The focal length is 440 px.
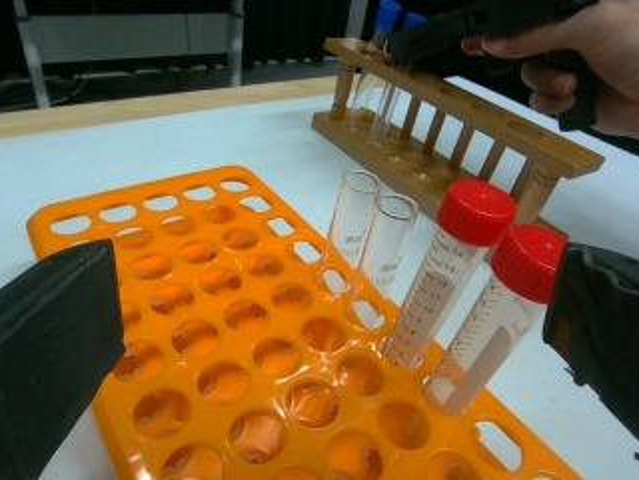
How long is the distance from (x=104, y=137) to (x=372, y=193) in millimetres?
294

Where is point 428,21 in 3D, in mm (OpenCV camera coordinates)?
(78, -157, 317)

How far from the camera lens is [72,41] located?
145.3cm

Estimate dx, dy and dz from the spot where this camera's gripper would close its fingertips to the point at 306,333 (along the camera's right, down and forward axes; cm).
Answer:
(-0.8, 3.0, 6.4)

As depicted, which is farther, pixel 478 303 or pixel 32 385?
pixel 478 303

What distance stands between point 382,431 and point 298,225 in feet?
0.37

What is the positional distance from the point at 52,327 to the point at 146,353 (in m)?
0.10

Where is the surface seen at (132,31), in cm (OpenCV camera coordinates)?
(-68.6, -76.6, 154.3)

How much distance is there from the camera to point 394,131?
426 millimetres

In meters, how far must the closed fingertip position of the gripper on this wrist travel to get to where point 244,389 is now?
0.07

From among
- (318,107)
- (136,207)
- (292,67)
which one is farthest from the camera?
(292,67)

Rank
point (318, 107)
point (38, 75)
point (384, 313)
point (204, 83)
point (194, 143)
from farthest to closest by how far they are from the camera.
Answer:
point (204, 83) → point (38, 75) → point (318, 107) → point (194, 143) → point (384, 313)

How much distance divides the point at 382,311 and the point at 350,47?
0.28m

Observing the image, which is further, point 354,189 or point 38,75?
point 38,75

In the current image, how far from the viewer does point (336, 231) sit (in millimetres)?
178

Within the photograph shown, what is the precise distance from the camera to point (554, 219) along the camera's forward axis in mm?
372

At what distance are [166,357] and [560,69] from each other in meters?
0.30

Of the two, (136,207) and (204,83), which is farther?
(204,83)

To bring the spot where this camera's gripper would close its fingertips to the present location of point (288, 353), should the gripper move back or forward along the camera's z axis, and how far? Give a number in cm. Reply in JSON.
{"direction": "forward", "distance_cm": 5.4}

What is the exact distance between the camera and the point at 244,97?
0.53 metres

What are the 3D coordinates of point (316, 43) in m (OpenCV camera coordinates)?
(-0.022, -1.162, 2.564)

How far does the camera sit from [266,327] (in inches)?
6.73

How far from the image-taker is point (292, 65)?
2.55m

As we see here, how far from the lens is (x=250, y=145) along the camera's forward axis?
39.2 centimetres

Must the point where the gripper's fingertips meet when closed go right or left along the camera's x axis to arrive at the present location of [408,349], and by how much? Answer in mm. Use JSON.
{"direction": "right", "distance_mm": 30}

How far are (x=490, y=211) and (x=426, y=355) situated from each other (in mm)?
73

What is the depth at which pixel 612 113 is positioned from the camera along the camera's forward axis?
0.30 meters
